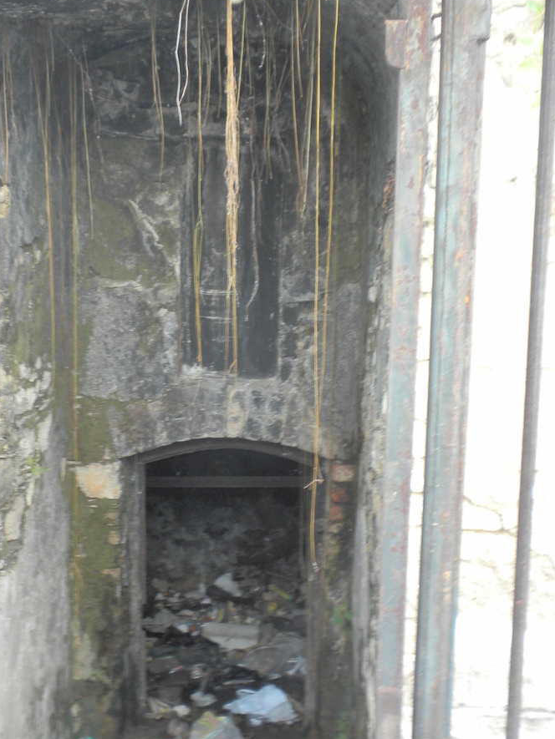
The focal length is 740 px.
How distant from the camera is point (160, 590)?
558 centimetres

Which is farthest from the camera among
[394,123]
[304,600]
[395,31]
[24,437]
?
[304,600]

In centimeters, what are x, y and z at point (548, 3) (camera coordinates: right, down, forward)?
(54, -72, 152)

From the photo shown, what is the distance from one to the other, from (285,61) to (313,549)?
224 centimetres

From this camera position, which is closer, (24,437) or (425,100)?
(425,100)

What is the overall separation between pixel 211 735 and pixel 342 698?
0.75 m

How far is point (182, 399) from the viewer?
3.51 m

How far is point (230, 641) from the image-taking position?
4.85 m

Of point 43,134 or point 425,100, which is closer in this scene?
point 425,100

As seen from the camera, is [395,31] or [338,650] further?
[338,650]

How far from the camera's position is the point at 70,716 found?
355 cm

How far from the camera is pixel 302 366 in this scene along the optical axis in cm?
352

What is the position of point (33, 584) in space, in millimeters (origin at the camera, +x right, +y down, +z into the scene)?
(-1059, 935, 3128)

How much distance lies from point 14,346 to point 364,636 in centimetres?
185

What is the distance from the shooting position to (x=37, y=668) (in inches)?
124

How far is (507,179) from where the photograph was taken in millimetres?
2153

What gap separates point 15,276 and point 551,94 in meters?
2.14

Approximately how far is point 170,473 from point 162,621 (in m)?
1.45

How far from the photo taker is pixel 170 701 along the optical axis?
13.5 ft

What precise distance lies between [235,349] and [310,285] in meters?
0.47

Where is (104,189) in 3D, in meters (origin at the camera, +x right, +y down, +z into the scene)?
(-0.81, -0.84, 3.48)

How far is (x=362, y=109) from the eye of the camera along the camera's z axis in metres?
3.33

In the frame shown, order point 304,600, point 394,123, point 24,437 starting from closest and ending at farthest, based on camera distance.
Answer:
point 394,123, point 24,437, point 304,600
